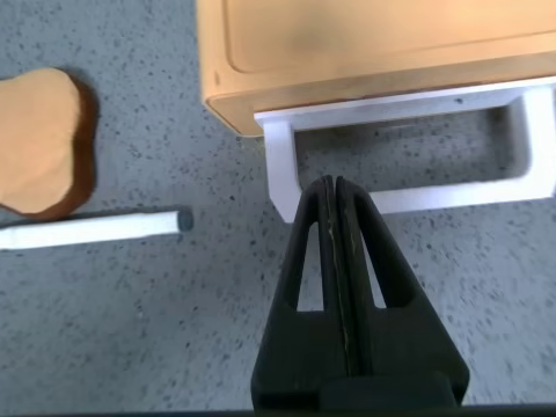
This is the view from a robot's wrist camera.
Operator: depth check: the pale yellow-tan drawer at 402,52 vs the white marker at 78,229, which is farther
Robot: The white marker.
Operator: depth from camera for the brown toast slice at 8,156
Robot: 24.6 centimetres.
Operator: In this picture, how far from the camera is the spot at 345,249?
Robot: 8.9 centimetres.
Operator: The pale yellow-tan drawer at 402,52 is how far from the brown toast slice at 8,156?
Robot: 24.3 centimetres.
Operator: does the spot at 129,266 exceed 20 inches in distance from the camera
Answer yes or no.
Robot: No.
